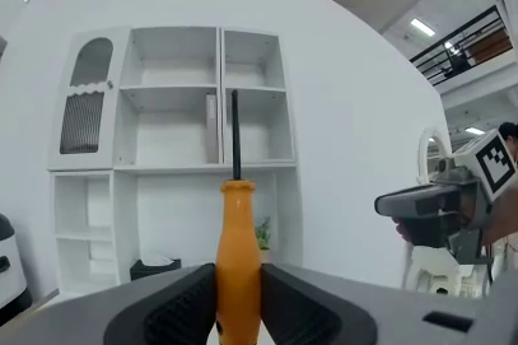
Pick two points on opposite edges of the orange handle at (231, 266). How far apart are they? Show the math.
True size ≈ 2.7 cm
Endpoints: (215, 266), (261, 266)
Size in the image = 261 − 215 = 46 px
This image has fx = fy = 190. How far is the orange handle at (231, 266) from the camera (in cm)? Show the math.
Distance from the camera = focal length × true size ÷ size in the image = 190 × 2.7 ÷ 46 = 11.2 cm
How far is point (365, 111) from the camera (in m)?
1.099
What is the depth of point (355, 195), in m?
1.033
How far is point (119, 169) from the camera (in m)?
0.636
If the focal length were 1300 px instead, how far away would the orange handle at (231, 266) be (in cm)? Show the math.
Distance from the camera = focal length × true size ÷ size in the image = 1300 × 2.7 ÷ 46 = 76.3 cm
